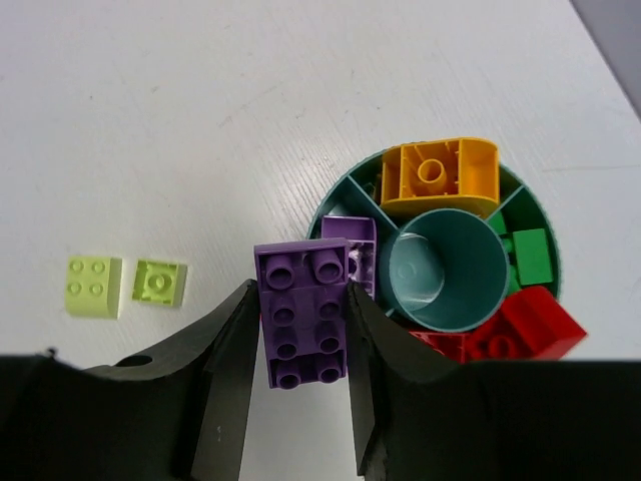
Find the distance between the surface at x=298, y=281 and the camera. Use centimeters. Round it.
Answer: Around 14 cm.
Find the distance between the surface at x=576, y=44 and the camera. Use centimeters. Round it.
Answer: Around 34 cm.
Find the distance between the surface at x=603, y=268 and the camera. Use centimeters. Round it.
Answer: Around 32 cm.
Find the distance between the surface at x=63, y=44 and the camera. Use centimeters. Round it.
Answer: Around 32 cm.
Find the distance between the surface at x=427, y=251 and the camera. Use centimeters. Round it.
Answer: Around 29 cm.
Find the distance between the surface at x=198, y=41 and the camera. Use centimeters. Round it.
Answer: Around 33 cm.
